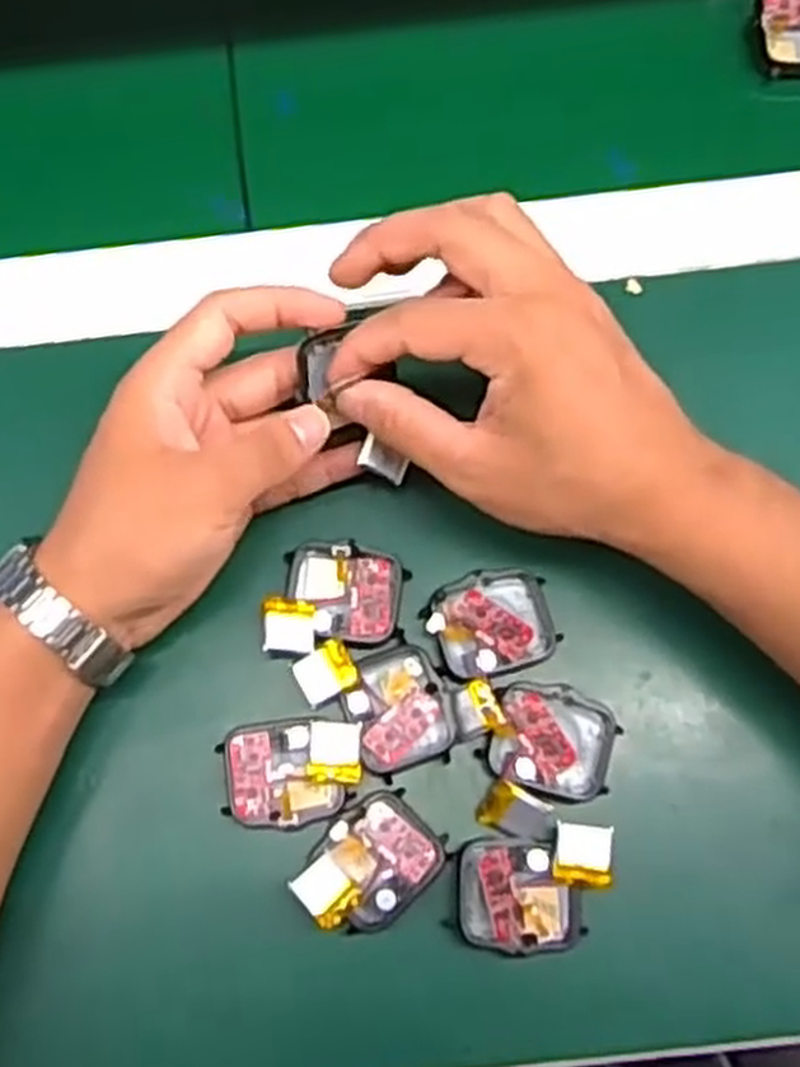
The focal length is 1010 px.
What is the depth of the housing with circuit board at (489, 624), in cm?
38.3
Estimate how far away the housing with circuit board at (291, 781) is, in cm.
37.5
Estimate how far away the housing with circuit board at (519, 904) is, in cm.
36.2
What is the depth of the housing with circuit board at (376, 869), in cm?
36.3
